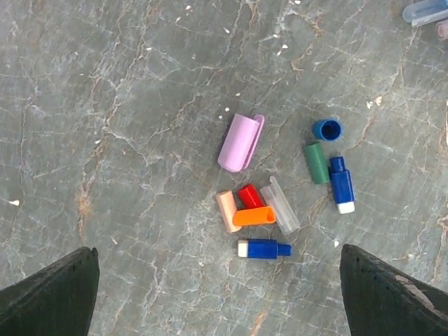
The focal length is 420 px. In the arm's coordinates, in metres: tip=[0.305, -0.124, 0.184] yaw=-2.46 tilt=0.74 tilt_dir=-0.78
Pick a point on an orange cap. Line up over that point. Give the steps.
Orange cap: pixel (251, 217)
Spot straight below the gripper: (239, 193)
Gap right in the image ≈ 0.009 m
Gap up in the image ≈ -0.016 m
Image right, in the arm's axes = (cos(yaw), sin(yaw)) = (cos(-2.46), sin(-2.46)) = (-0.777, -0.630)
Image up, in the arm's axes = (-sin(yaw), cos(yaw)) = (0.630, -0.777)
Move = gap right × image right + gap up × image up = 0.009 × (-0.777, -0.630) + (-0.016) × (0.630, -0.777) = (-0.017, 0.007) m
New position = tip + move = (0.305, -0.124) + (-0.017, 0.007) = (0.288, -0.117) m
Length of the move = √((-0.017)² + 0.007²) = 0.018 m
Lined up already (within 0.02 m)? 0.018 < 0.02, so yes
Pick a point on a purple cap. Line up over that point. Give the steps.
Purple cap: pixel (245, 127)
Spot straight below the gripper: (239, 193)
Gap right in the image ≈ 0.004 m
Gap up in the image ≈ 0.048 m
Image right, in the arm's axes = (cos(yaw), sin(yaw)) = (cos(-2.46), sin(-2.46)) = (-0.777, -0.630)
Image up, in the arm's axes = (-sin(yaw), cos(yaw)) = (0.630, -0.777)
Move = gap right × image right + gap up × image up = 0.004 × (-0.777, -0.630) + 0.048 × (0.630, -0.777) = (0.027, -0.040) m
New position = tip + move = (0.305, -0.124) + (0.027, -0.040) = (0.332, -0.164) m
Length of the move = √(0.027² + (-0.040)²) = 0.048 m
Lined up already (within 0.02 m)? 0.048 ≥ 0.02, so no
